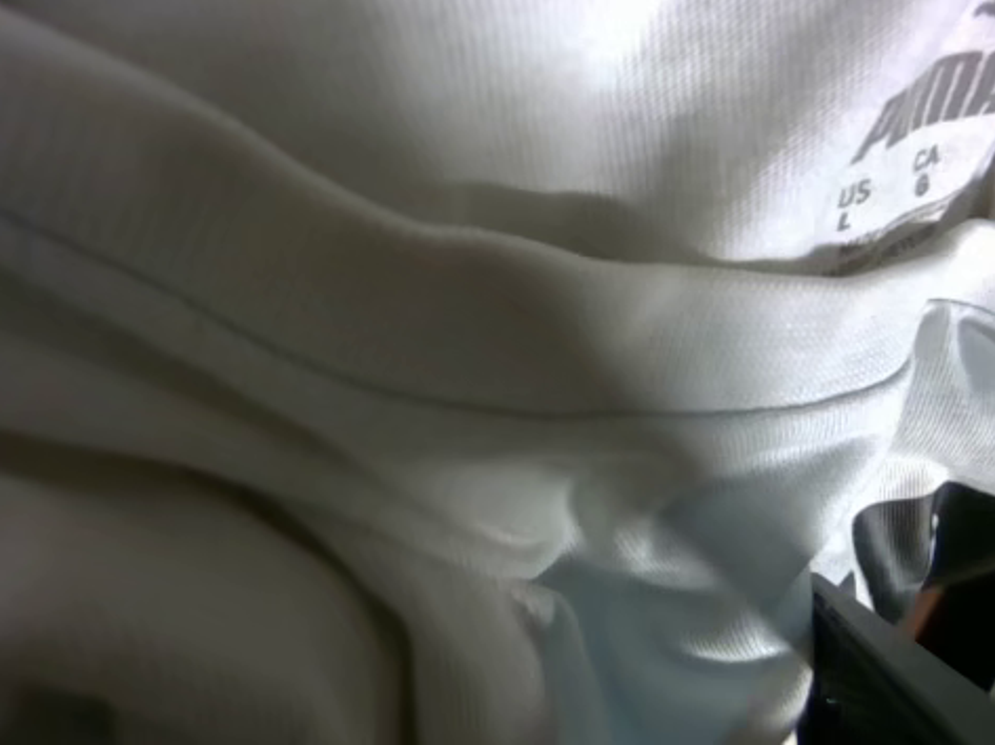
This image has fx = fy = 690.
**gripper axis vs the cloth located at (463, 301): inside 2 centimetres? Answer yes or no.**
No

